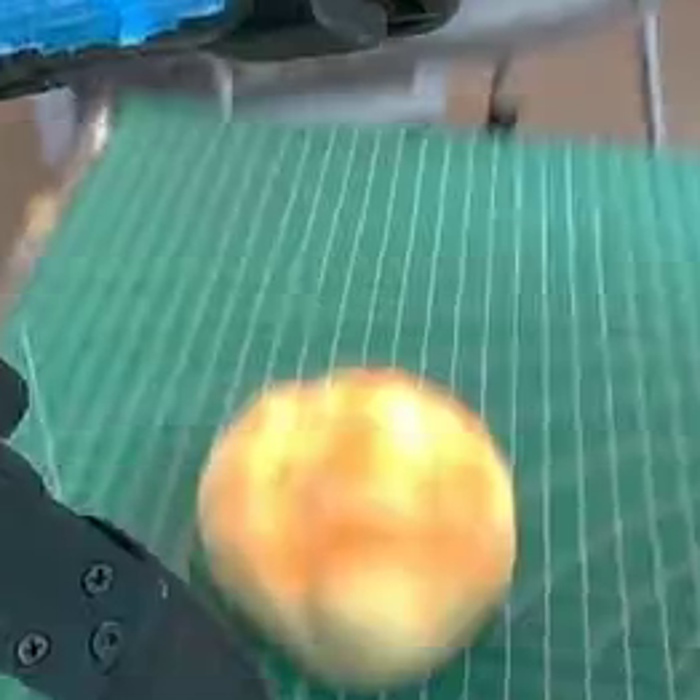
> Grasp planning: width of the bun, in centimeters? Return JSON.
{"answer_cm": 8.4}
